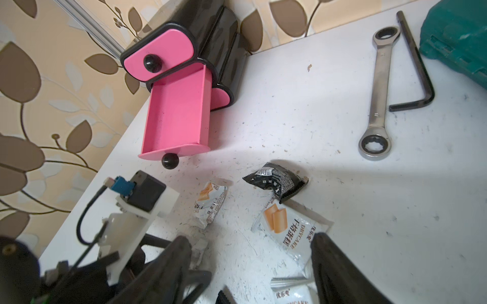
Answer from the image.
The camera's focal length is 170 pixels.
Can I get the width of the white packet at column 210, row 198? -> 4.0 cm
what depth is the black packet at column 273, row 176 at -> 22.9 cm
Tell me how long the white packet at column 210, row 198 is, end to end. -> 7.2 cm
